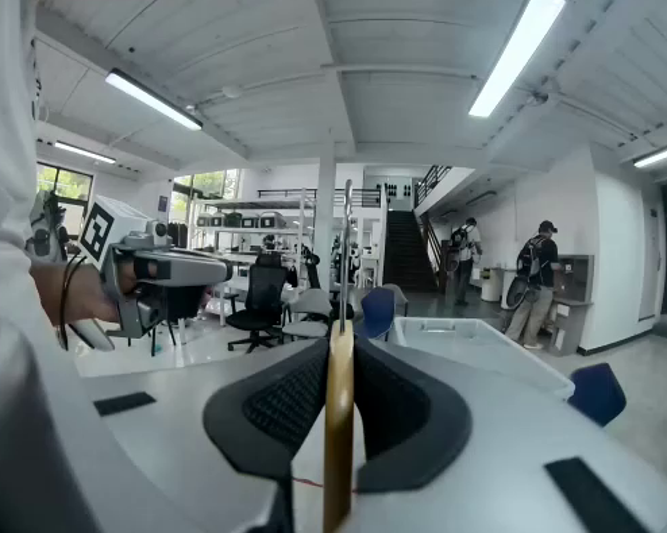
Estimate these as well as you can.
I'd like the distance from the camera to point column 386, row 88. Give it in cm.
The distance from the camera to point column 386, row 88 is 154.2 centimeters.

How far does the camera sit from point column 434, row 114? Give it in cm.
Along the camera's viewing axis, point column 434, row 114 is 181.5 centimeters out.

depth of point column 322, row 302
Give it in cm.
The camera sees point column 322, row 302 at a depth of 223.7 centimeters.

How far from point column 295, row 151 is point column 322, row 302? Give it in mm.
The direct distance between point column 322, row 302 and point column 295, row 151 works out to 2398 millimeters.

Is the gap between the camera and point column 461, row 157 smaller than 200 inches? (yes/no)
yes

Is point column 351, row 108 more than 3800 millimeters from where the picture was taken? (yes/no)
no

